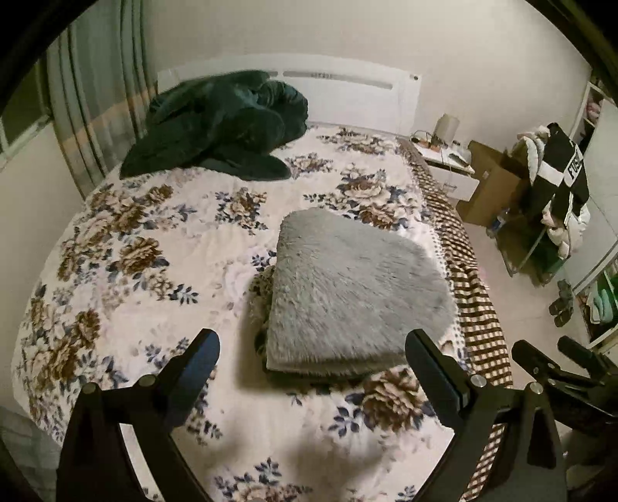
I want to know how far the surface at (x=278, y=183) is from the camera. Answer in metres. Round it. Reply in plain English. Relative to the camera, the surface at (x=278, y=183) sits at a depth of 0.90 metres.
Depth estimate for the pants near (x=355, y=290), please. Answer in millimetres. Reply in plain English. The distance from the camera to the pants near (x=355, y=290) is 325 millimetres.
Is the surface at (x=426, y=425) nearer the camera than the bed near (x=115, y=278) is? Yep
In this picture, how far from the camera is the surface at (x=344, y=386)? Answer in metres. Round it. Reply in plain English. The range from the camera to the surface at (x=344, y=386) is 0.46 metres.
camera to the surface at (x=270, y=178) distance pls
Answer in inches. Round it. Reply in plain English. The distance between the lens and the surface at (x=270, y=178) is 36 inches.
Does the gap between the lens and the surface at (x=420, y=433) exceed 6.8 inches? Yep
